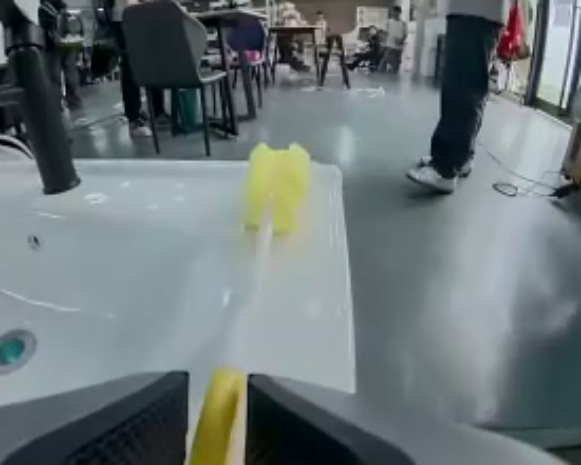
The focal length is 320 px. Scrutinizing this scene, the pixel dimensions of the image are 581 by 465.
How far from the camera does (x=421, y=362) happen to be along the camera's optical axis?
745mm

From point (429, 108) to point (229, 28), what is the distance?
1.994 metres

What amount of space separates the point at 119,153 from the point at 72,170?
168.5 centimetres

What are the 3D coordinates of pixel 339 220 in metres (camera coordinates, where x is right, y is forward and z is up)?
(0.041, 0.269, 0.010)

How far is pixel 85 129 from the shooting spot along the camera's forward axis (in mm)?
2204

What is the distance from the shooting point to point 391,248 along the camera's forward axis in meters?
1.096

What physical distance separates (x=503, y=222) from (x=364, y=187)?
609mm

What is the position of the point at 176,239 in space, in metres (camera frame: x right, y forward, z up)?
(-0.094, 0.253, -0.007)

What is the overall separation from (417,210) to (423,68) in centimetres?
482.5

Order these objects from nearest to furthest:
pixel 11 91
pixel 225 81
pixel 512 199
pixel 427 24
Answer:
1. pixel 11 91
2. pixel 512 199
3. pixel 225 81
4. pixel 427 24

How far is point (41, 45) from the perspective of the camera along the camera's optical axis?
0.715 ft

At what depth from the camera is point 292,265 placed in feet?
0.756

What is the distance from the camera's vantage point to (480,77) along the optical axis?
4.099 feet

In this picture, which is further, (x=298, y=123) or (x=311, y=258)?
(x=298, y=123)

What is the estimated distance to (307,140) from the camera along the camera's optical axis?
193.5 centimetres

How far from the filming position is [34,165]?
339mm

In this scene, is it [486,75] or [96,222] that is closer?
[96,222]

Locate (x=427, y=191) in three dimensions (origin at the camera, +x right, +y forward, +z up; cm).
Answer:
(63.4, 145.4, 18.3)

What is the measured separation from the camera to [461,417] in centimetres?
63.1

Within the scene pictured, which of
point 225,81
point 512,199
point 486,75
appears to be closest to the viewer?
point 486,75

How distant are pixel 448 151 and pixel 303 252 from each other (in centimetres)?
144.1

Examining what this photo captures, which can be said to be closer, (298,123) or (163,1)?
(163,1)

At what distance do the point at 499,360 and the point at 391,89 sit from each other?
3.603 metres
